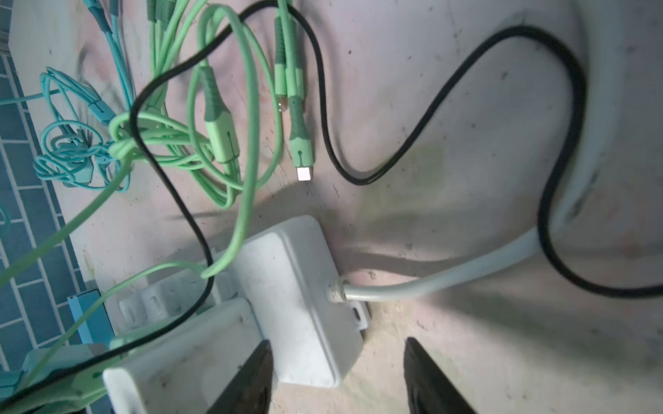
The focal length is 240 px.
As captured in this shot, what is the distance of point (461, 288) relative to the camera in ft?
0.33

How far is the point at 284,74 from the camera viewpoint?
0.12m

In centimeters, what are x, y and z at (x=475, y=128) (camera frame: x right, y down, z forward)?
(5.3, -2.7, 8.8)

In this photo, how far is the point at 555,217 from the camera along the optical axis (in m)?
0.08

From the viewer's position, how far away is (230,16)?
0.10 m

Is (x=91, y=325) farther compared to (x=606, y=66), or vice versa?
(x=91, y=325)

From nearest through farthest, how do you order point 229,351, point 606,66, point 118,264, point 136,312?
1. point 606,66
2. point 229,351
3. point 136,312
4. point 118,264

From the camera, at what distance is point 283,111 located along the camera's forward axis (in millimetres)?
135

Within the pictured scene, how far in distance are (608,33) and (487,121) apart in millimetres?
33

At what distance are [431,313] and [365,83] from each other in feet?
0.34

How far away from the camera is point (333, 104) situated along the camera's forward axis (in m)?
0.12

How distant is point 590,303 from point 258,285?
13.5cm

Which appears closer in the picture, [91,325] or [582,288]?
[582,288]

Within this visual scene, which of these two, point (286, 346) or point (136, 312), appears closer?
point (286, 346)

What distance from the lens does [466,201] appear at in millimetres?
94

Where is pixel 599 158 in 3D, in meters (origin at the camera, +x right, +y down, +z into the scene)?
(0.082, -0.014, 0.071)

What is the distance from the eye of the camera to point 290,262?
0.362ft

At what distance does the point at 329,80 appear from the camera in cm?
11.8

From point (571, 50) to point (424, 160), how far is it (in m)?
0.05

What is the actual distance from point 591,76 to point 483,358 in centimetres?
10.2

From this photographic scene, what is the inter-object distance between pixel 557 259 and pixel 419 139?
0.201 feet

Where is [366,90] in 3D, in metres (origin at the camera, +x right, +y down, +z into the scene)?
(0.016, -0.049, 0.108)

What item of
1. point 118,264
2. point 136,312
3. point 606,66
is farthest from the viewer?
point 118,264
